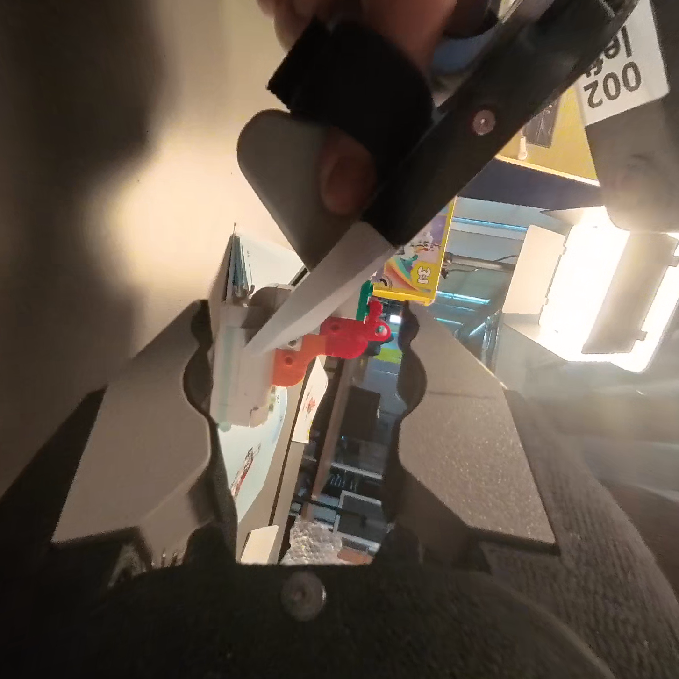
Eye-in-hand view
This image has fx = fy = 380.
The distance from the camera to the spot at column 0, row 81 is 7 cm.
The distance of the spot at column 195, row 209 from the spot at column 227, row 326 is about 6 cm.
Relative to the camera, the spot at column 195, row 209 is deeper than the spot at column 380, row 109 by 6 cm.
